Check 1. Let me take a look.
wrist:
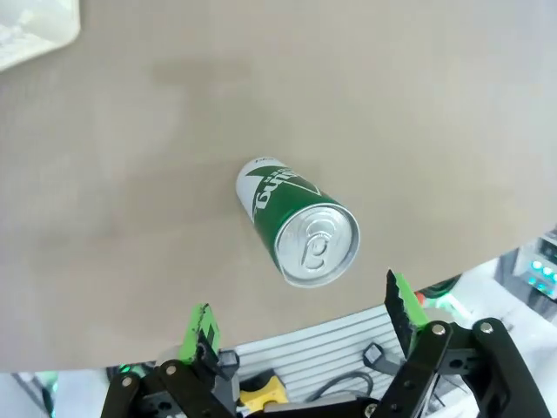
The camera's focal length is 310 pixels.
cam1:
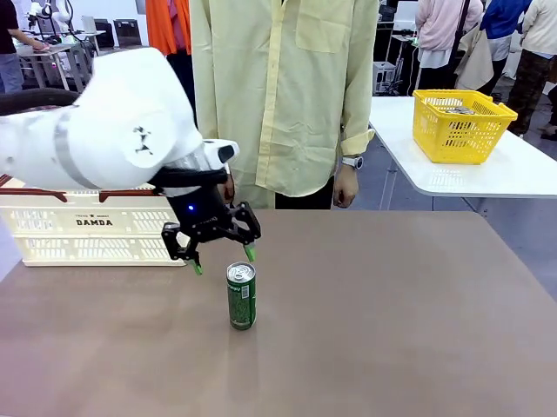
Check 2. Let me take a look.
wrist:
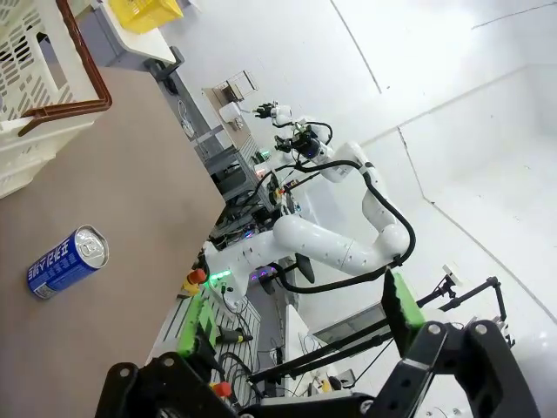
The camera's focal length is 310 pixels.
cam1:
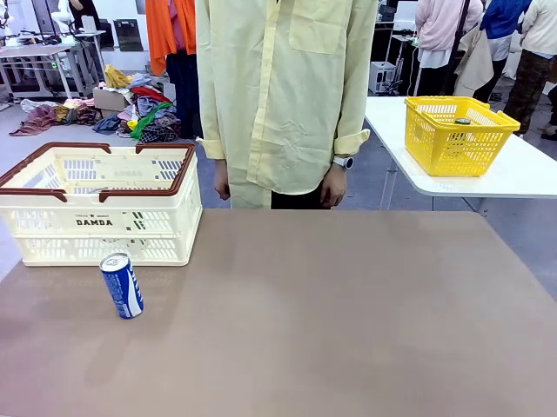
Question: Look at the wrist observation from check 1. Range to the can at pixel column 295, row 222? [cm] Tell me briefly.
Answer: The can at pixel column 295, row 222 sits about 15.9 cm away.

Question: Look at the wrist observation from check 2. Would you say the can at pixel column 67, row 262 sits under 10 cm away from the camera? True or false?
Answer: false

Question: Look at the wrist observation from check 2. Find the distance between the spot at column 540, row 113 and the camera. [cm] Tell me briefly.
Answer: Looks like 363.2 cm.

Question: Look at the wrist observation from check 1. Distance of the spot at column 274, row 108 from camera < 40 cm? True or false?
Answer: true

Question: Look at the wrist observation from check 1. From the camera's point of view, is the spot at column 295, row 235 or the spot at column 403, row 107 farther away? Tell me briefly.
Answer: The more distant is the spot at column 403, row 107.

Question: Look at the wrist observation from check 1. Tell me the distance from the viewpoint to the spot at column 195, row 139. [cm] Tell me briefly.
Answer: I'd estimate 25.4 cm.

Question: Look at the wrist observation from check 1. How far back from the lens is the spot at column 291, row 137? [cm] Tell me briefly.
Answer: Approximately 27.8 cm.

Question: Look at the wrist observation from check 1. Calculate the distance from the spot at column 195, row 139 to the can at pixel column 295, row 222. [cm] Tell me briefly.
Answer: Around 14.3 cm.

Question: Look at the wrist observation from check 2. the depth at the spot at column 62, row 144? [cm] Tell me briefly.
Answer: It's about 33.4 cm away.

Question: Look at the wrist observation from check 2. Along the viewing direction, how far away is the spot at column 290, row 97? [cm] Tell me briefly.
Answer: Roughly 446.2 cm from the viewpoint.

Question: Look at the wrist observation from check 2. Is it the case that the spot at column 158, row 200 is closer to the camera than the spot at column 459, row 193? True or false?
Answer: true

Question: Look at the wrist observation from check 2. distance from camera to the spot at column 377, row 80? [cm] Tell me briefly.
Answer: Approximately 415.1 cm.

